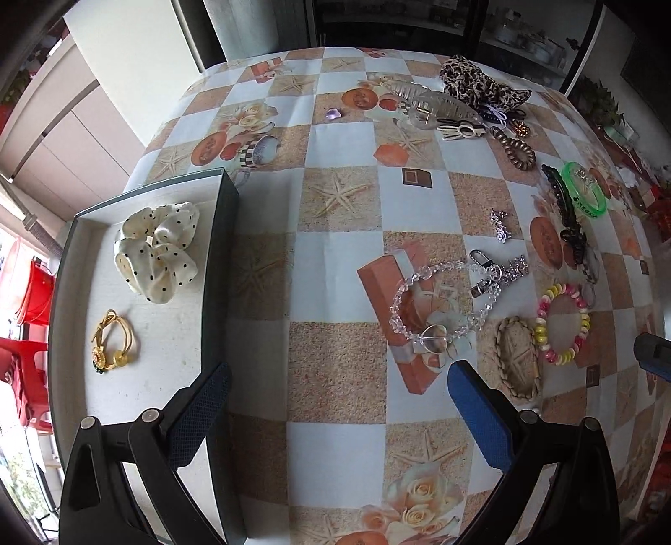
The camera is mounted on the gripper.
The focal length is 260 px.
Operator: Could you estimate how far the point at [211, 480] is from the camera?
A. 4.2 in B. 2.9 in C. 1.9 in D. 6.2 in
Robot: A. 4.2 in
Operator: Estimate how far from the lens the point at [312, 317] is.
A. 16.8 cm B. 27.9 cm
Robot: A. 16.8 cm
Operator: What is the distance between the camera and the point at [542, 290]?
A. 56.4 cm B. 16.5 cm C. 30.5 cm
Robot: B. 16.5 cm
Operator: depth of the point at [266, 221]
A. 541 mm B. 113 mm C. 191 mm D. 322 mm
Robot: C. 191 mm
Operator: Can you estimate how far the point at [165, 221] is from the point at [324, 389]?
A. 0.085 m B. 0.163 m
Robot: B. 0.163 m
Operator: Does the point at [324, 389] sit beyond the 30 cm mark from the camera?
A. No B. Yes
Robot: A. No
